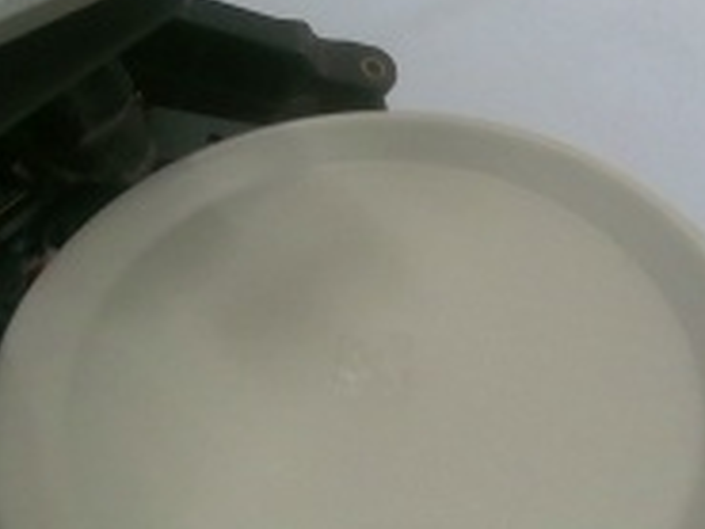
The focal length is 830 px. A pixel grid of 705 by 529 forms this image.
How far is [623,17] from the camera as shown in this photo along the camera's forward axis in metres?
0.409

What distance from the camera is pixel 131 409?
0.083m

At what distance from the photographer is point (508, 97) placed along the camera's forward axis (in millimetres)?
373

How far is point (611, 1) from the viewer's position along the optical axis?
41.7 centimetres

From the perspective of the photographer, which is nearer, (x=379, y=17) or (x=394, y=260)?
(x=394, y=260)

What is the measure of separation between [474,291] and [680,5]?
0.374 m

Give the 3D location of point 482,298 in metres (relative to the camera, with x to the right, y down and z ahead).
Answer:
(0.014, 0.004, 0.091)

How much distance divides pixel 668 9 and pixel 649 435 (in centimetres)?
38.0

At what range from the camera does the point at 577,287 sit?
0.299ft

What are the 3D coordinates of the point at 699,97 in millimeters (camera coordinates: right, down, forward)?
(149, -72, 365)

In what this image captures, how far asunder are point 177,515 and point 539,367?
0.127ft

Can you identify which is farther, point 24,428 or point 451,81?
point 451,81

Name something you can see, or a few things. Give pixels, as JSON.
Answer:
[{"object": "lid", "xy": [382, 428]}]

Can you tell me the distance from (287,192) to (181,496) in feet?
0.132

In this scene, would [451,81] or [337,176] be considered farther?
[451,81]

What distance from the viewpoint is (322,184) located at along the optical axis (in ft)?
0.335

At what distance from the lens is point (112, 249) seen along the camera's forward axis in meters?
0.096

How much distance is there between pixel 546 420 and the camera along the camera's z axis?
0.268 ft
